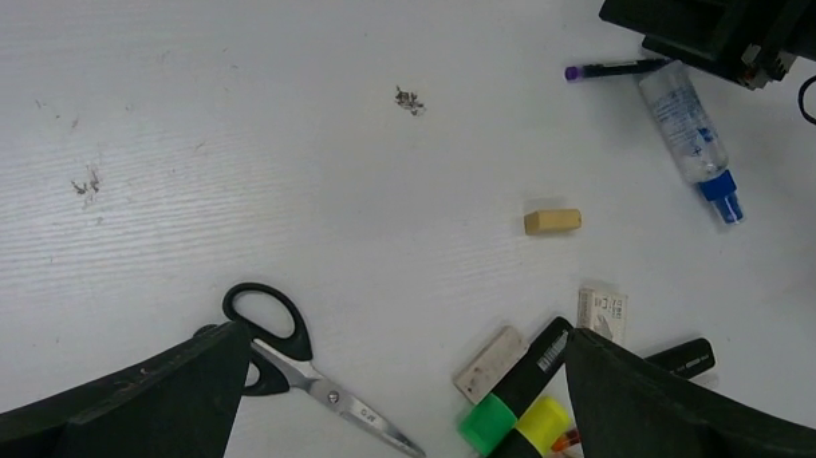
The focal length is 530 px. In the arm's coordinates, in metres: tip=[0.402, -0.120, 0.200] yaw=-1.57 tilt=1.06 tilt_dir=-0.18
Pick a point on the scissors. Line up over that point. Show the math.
Scissors: pixel (282, 358)
Going straight down, the gripper lands at: (324, 343)
Gap right in the picture ≈ -0.025 m
Gap up in the picture ≈ -0.009 m
Picture right, in the arm's axes = (cos(yaw), sin(yaw)) = (cos(-1.57), sin(-1.57)) = (0.001, -1.000)
Picture up, in the arm's axes = (-sin(yaw), cos(yaw)) = (1.000, 0.001)
Move = gap right * picture right + gap up * picture up = -0.025 * (0.001, -1.000) + (-0.009) * (1.000, 0.001) = (-0.009, 0.025) m
Goal = tip + move = (0.402, -0.120) + (-0.009, 0.025) = (0.393, -0.095) m
Distance to move = sqrt((-0.009)^2 + 0.025^2) = 0.027 m
Lined up before moving (within 0.02 m)? 0.027 >= 0.02, so no
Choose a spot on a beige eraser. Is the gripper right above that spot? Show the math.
Beige eraser: pixel (540, 221)
Going straight down, the gripper lands at: (324, 343)
Gap right in the picture ≈ 0.134 m
Gap up in the picture ≈ 0.080 m
Picture right, in the arm's axes = (cos(yaw), sin(yaw)) = (cos(-1.57), sin(-1.57)) = (0.001, -1.000)
Picture up, in the arm's axes = (-sin(yaw), cos(yaw)) = (1.000, 0.001)
Move = gap right * picture right + gap up * picture up = 0.134 * (0.001, -1.000) + 0.080 * (1.000, 0.001) = (0.080, -0.134) m
Goal = tip + move = (0.402, -0.120) + (0.080, -0.134) = (0.482, -0.254) m
Distance to move = sqrt(0.080^2 + (-0.134)^2) = 0.156 m
Lined up (within 0.02 m)? 0.156 >= 0.02, so no
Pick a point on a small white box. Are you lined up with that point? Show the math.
Small white box: pixel (603, 311)
Going straight down, the gripper lands at: (324, 343)
Gap right in the picture ≈ 0.185 m
Gap up in the picture ≈ 0.023 m
Picture right, in the arm's axes = (cos(yaw), sin(yaw)) = (cos(-1.57), sin(-1.57)) = (0.001, -1.000)
Picture up, in the arm's axes = (-sin(yaw), cos(yaw)) = (1.000, 0.001)
Move = gap right * picture right + gap up * picture up = 0.185 * (0.001, -1.000) + 0.023 * (1.000, 0.001) = (0.023, -0.185) m
Goal = tip + move = (0.402, -0.120) + (0.023, -0.185) = (0.425, -0.305) m
Distance to move = sqrt(0.023^2 + (-0.185)^2) = 0.186 m
Lined up (within 0.02 m)? 0.186 >= 0.02, so no
